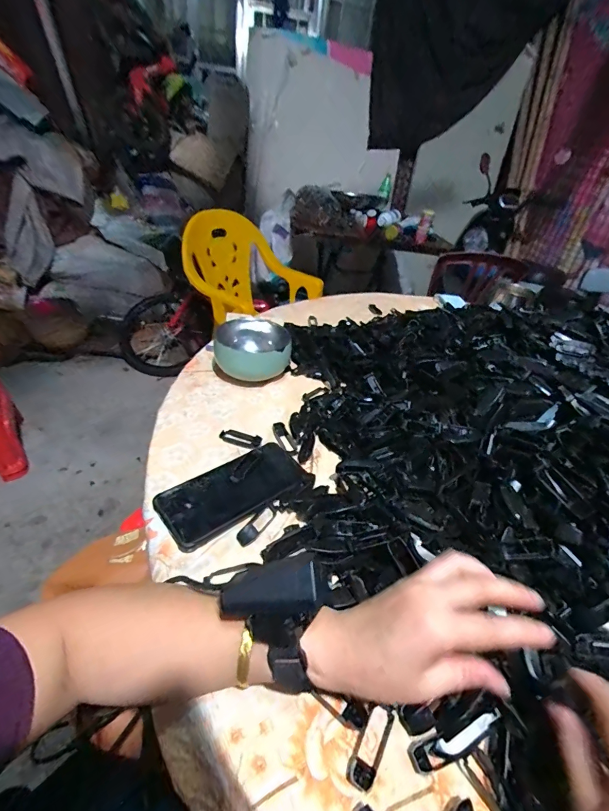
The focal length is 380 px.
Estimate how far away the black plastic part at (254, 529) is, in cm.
39.9
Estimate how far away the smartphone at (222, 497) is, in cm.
42.5
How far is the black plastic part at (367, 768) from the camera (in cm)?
27.0
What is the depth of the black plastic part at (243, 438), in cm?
49.8
